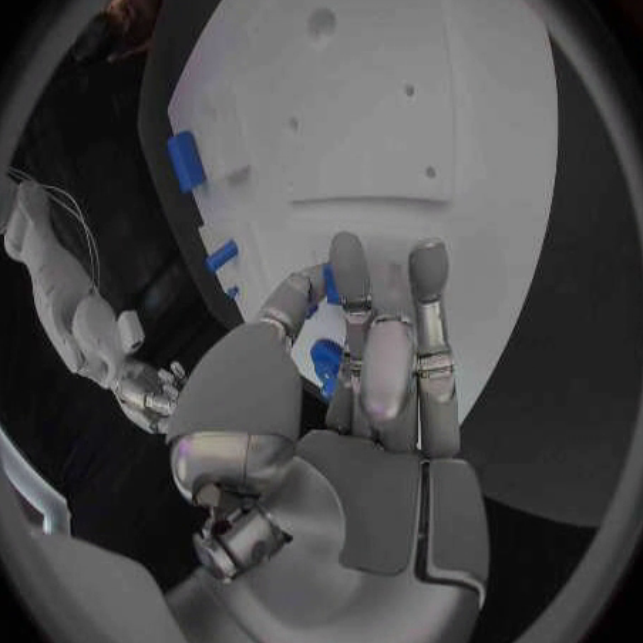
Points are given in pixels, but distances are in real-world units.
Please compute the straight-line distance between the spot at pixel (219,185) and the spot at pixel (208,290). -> 352 mm
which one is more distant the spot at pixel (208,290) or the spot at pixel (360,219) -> the spot at pixel (208,290)
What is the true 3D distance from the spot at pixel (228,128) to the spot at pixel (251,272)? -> 125 mm
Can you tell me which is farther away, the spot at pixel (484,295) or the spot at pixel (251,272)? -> the spot at pixel (251,272)
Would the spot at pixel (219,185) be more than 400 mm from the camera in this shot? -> nope
